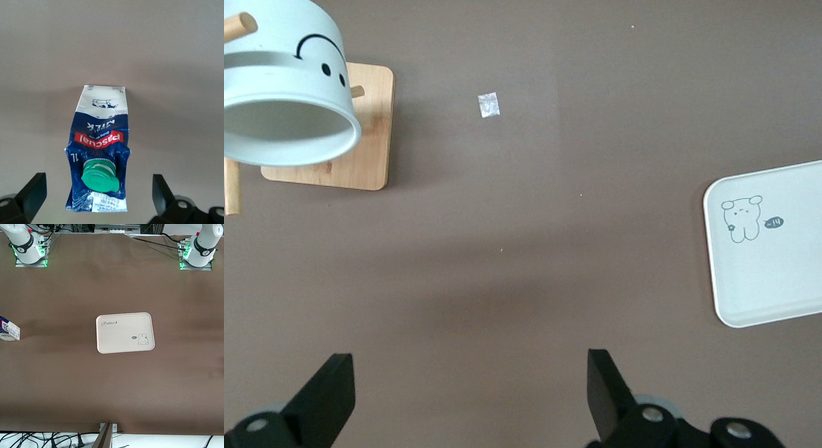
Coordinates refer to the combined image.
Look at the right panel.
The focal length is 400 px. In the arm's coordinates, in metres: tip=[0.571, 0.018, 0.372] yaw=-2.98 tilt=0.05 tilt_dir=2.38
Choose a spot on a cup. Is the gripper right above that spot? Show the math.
Cup: at (275, 74)
Where the gripper would land: (482, 220)
Error right in the picture ≈ -0.116 m
Error up in the picture ≈ 0.136 m
Picture right, in the arm's axes = (cos(yaw), sin(yaw)) = (cos(-2.98), sin(-2.98)) = (-0.987, -0.161)
Picture up, in the arm's axes = (-sin(yaw), cos(yaw)) = (0.161, -0.987)
Move = error right × picture right + error up × picture up = -0.116 × (-0.987, -0.161) + 0.136 × (0.161, -0.987) = (0.136, -0.116) m
Goal = tip + move = (0.571, 0.018) + (0.136, -0.116) = (0.707, -0.098) m
Length of the move = √(0.136² + (-0.116)²) = 0.179 m
Lined up (within 0.02 m)? 0.179 ≥ 0.02, so no
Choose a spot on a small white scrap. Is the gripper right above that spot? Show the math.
Small white scrap: at (488, 105)
Where the gripper would land: (482, 220)
Error right in the picture ≈ 0.012 m
Error up in the picture ≈ 0.155 m
Picture right, in the arm's axes = (cos(yaw), sin(yaw)) = (cos(-2.98), sin(-2.98)) = (-0.987, -0.161)
Picture up, in the arm's axes = (-sin(yaw), cos(yaw)) = (0.161, -0.987)
Move = error right × picture right + error up × picture up = 0.012 × (-0.987, -0.161) + 0.155 × (0.161, -0.987) = (0.013, -0.155) m
Goal = tip + move = (0.571, 0.018) + (0.013, -0.155) = (0.584, -0.137) m
Length of the move = √(0.013² + (-0.155)²) = 0.156 m
Lined up (within 0.02 m)? 0.156 ≥ 0.02, so no
